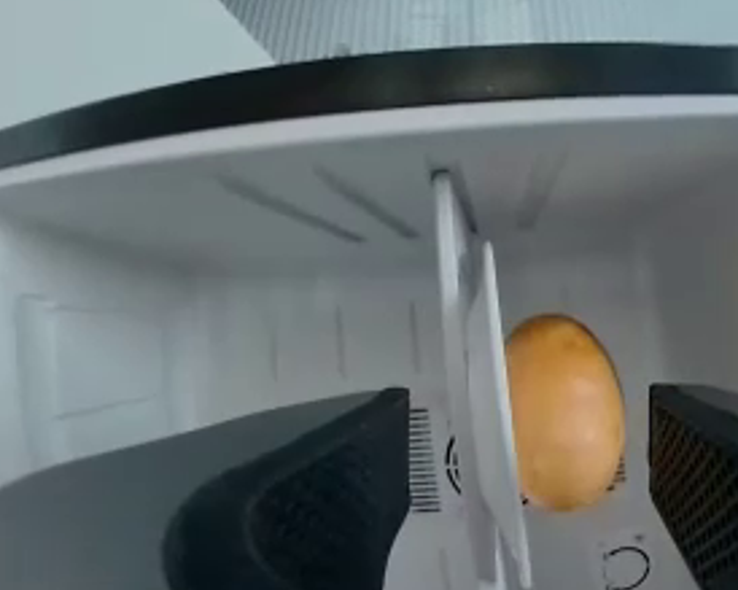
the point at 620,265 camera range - 27.1 cm
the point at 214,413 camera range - 35.2 cm
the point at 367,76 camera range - 11.8 cm
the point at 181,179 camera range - 15.8 cm
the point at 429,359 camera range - 30.7 cm
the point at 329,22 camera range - 65.9 cm
